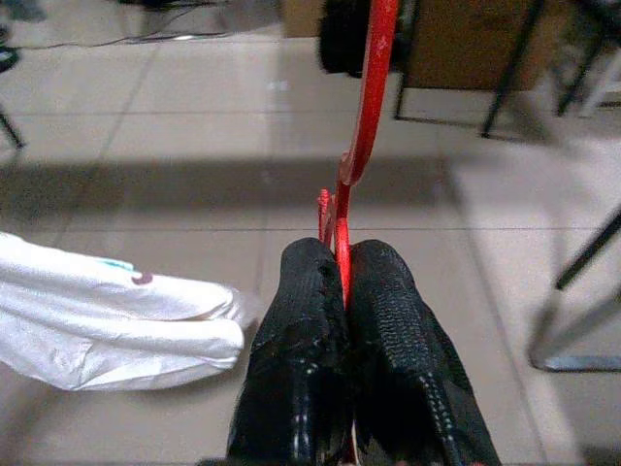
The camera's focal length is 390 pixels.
Tell me how far into the scene point 249,240 sits, measured from the camera. Measure in mm. Tell me briefly.

That's 993 mm.

distance camera point 131,326
Measure in mm. Tell me briefly.

Point 131,326 sits about 417 mm away.

From where this photo was taken, how far away is point 355,301? Measure in mm. Tell me briefly.

The camera is 69 mm from point 355,301.

How far off is point 447,225 from whoever took this picture? Measure in mm. Tell me briefly.

1019 mm, roughly.

Of point 522,443 and point 378,449, which sits deeper in the scene? Tell me briefly.

That would be point 522,443.

Roughly how far is point 447,225 from point 522,443 in the actual scene? Measure in mm. Tell me briefly.

My estimate is 502 mm.

Need depth of point 163,330 from the camera. Measure in mm. Tell me briefly.

It's about 432 mm away.

